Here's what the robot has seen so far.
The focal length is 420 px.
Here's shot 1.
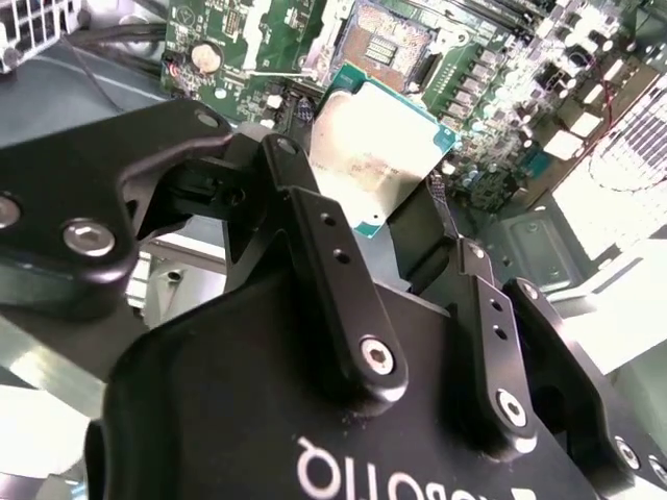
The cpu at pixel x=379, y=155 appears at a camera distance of 6 inches.
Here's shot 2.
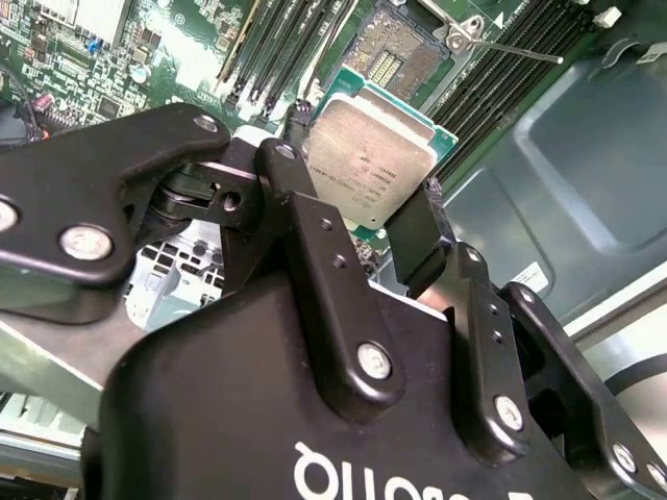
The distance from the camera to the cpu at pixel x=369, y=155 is 6 inches.
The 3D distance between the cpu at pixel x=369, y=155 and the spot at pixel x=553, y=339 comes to 3 inches.
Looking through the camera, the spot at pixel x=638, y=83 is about 8 inches away.
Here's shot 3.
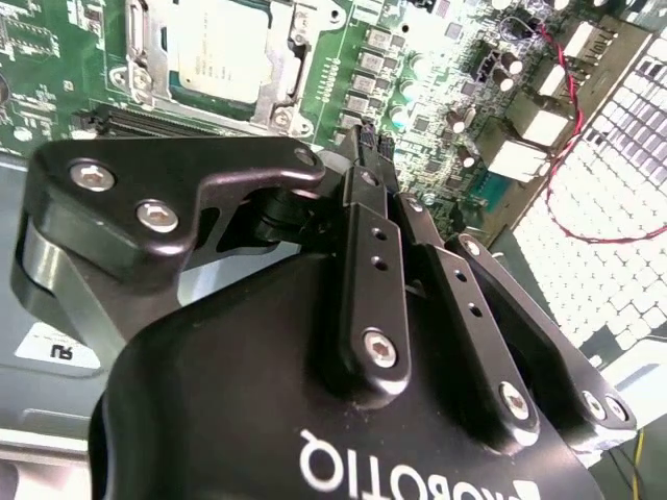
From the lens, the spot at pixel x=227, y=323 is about 3 inches away.
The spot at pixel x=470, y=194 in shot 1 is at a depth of 15 inches.
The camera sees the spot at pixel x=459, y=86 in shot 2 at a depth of 10 inches.
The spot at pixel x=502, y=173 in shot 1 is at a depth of 14 inches.
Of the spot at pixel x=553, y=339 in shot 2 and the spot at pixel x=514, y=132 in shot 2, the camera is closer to the spot at pixel x=553, y=339 in shot 2.
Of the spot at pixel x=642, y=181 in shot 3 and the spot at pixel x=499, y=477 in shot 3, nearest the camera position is the spot at pixel x=499, y=477 in shot 3.
